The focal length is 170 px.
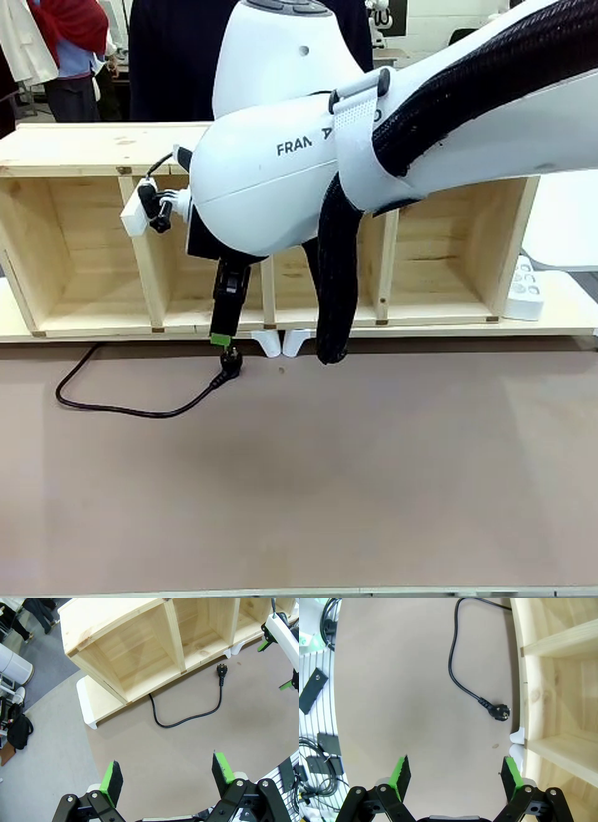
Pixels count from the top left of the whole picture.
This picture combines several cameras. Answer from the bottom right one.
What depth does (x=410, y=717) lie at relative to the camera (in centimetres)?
34.0

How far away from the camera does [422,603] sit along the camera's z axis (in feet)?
1.032

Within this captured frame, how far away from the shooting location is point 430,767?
14.12 inches

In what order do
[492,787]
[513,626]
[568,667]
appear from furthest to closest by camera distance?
[492,787]
[513,626]
[568,667]

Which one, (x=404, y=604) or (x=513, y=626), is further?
(x=513, y=626)

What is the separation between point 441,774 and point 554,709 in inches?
11.25

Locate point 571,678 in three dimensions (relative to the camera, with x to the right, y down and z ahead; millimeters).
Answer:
(284, -80, 311)

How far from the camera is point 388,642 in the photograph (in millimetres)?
316

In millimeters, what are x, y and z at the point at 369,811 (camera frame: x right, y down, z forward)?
(-49, 60, 84)

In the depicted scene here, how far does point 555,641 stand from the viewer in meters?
0.202

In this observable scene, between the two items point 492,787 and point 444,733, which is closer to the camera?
point 444,733

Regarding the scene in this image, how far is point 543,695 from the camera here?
30.3 centimetres

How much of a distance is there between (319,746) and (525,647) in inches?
24.74

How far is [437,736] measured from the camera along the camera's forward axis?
0.353 m

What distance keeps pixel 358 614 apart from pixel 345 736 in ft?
0.900

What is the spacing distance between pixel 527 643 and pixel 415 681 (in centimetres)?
23.7

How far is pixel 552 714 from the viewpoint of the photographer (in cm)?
31.1
